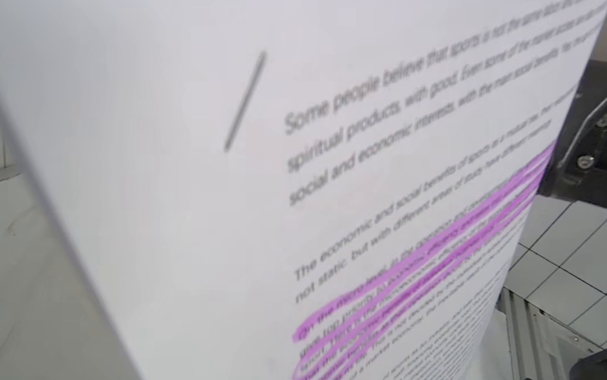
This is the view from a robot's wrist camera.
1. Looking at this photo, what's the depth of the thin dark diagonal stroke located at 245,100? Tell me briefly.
I'd say 5.0 centimeters.
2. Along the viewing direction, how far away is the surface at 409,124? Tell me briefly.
That's 7.8 centimeters.
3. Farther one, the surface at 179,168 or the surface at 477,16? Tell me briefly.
The surface at 477,16 lies farther out.
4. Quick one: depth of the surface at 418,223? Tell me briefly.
Close to 10.1 centimeters.
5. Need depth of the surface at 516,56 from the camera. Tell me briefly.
9.7 centimeters or so.
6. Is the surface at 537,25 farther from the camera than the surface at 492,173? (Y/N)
N
